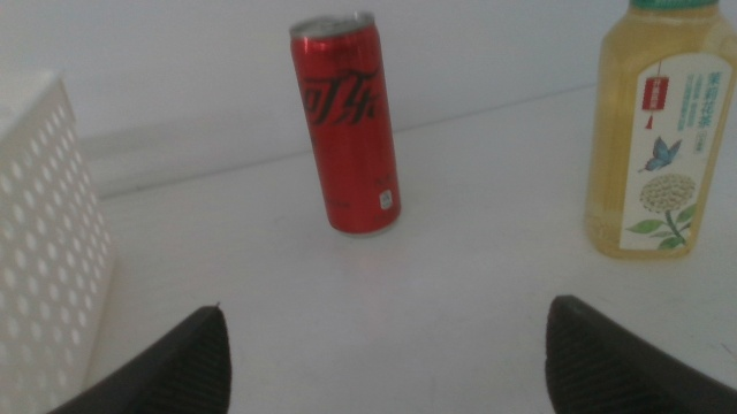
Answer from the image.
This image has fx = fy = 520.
Query: The red can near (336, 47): how far in front of the fingers, along the direction the hand points? No need to be exact.
Result: 21 centimeters
Query: The bottle: how far in front of the fingers, along the direction the hand points? No need to be exact.
Result: 16 centimeters
Query: How far apart sideways are the gripper tips and the red can, and in what direction? No need to be exact.
Result: left by 2 centimeters
Query: The bottle relative to the end effector axis, up/down, as seen from the wrist camera? No need to be exact.
Result: up by 5 centimeters
